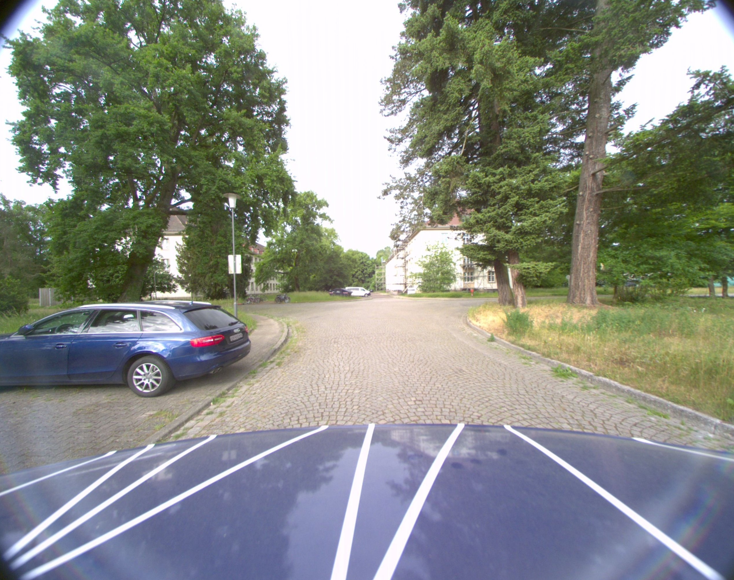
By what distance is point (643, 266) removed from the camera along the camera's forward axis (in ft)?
33.5

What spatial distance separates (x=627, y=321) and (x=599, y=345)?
3.09m

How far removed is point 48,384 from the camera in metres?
4.03

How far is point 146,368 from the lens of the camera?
13.4 ft

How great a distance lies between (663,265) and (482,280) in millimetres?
38835

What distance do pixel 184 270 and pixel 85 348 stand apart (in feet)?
128

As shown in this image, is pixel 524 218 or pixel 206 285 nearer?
pixel 524 218

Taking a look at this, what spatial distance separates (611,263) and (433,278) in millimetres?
29118

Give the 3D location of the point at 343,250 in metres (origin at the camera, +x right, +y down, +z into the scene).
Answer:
(-6.86, -11.41, 77.54)

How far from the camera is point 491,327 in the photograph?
968 cm

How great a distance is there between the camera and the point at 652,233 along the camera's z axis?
1049 cm

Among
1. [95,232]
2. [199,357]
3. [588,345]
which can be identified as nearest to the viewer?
[199,357]

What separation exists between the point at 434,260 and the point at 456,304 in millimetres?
17852

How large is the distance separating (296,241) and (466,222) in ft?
170

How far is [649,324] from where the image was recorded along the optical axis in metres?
6.74

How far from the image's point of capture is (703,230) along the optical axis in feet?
55.9

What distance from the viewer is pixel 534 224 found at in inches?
386

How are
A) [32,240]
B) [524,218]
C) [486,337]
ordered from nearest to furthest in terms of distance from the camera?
[486,337] < [524,218] < [32,240]

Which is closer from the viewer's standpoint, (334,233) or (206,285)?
(206,285)

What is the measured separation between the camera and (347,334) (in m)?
9.87

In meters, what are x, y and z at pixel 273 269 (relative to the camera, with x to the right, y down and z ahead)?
(-18.14, -3.91, 51.73)

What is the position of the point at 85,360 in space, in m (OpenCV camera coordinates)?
(-4.21, 1.06, 4.03)

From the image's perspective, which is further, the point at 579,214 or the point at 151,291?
the point at 151,291
